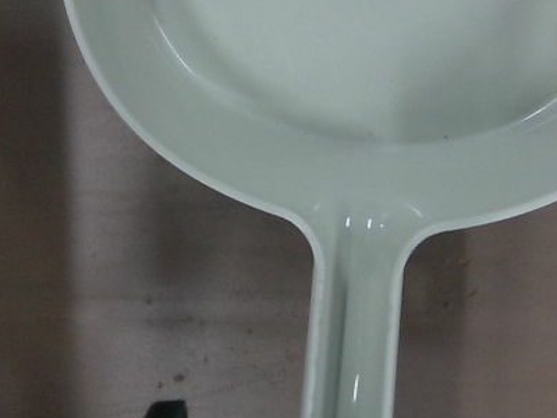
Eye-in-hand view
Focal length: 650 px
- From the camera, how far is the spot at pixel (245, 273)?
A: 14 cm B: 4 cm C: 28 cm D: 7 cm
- C
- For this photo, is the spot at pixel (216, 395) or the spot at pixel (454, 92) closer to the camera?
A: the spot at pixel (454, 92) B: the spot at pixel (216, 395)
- A
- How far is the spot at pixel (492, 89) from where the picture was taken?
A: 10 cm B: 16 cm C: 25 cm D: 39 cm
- C
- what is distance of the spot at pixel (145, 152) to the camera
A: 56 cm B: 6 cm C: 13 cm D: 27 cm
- D
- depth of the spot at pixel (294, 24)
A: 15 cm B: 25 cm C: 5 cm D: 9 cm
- B
